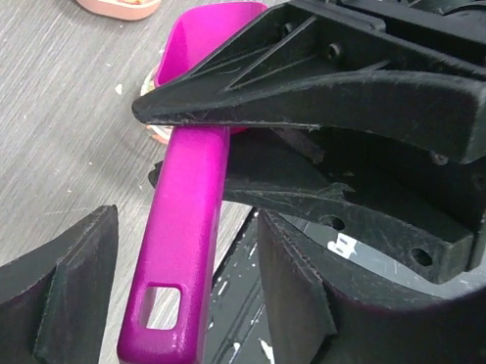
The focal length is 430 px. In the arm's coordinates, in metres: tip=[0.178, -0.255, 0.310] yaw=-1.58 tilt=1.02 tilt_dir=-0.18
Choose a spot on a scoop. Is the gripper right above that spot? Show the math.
Scoop: pixel (160, 352)
Where the gripper would land: (185, 214)
Gap right in the picture ≈ -0.015 m
Gap up in the picture ≈ -0.036 m
Picture right, in the arm's axes = (cos(yaw), sin(yaw)) = (cos(-1.58), sin(-1.58)) = (-0.009, -1.000)
Picture up, in the arm's axes = (-sin(yaw), cos(yaw)) = (1.000, -0.009)
Move = gap right × picture right + gap up × picture up = -0.015 × (-0.009, -1.000) + (-0.036) × (1.000, -0.009) = (-0.036, 0.015) m
New position = tip + move = (0.178, -0.255) + (-0.036, 0.015) = (0.142, -0.240) m
Distance to move = √((-0.036)² + 0.015²) = 0.039 m
Lined up (within 0.02 m)? 0.039 ≥ 0.02, so no
